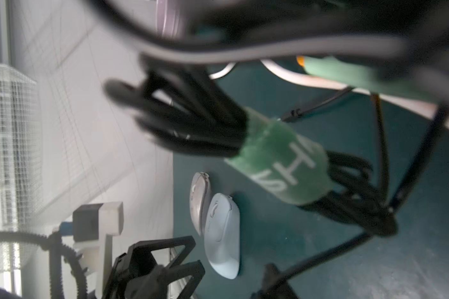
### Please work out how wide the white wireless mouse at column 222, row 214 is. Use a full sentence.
The white wireless mouse at column 222, row 214 measures 47mm across.

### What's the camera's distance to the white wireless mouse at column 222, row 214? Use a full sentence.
The camera's distance to the white wireless mouse at column 222, row 214 comes out to 270mm.

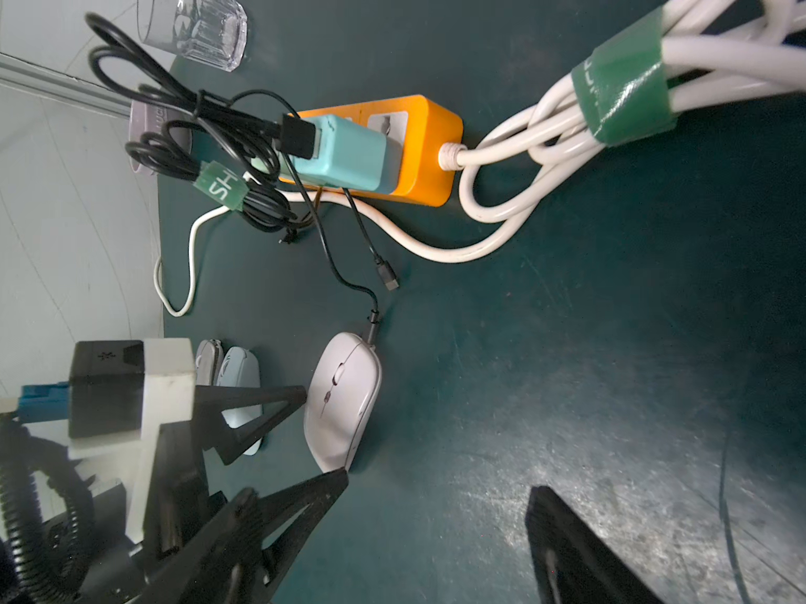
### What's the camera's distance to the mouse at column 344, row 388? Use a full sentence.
The camera's distance to the mouse at column 344, row 388 comes out to 255mm.

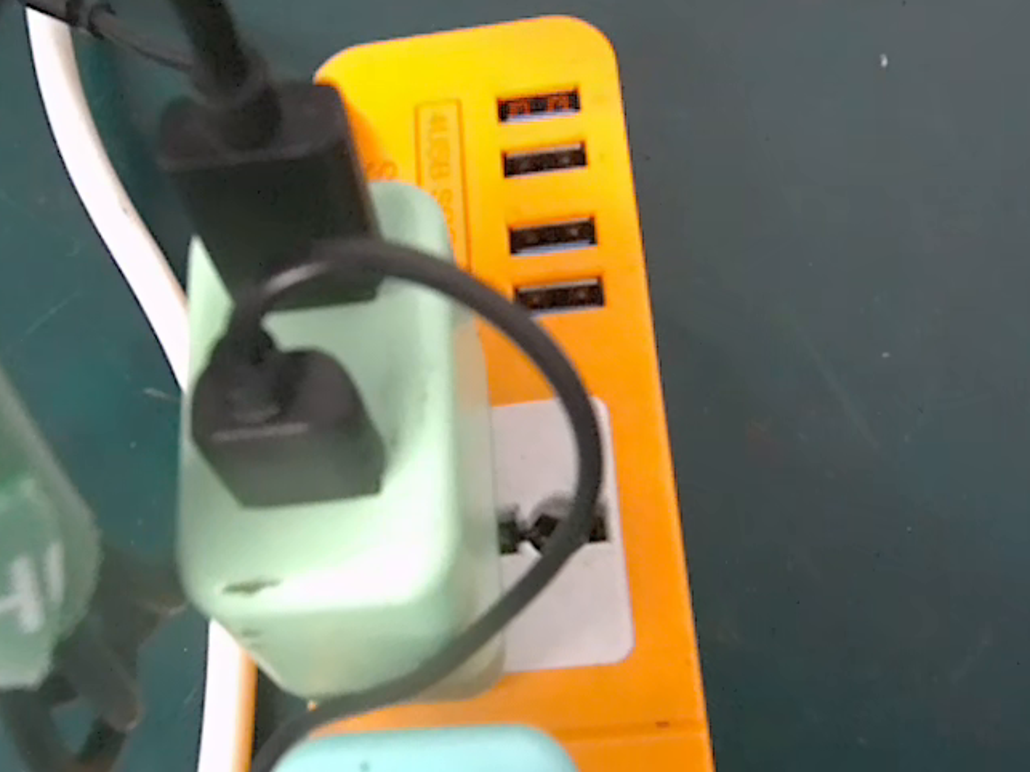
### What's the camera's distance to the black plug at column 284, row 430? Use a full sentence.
The camera's distance to the black plug at column 284, row 430 comes out to 97mm.

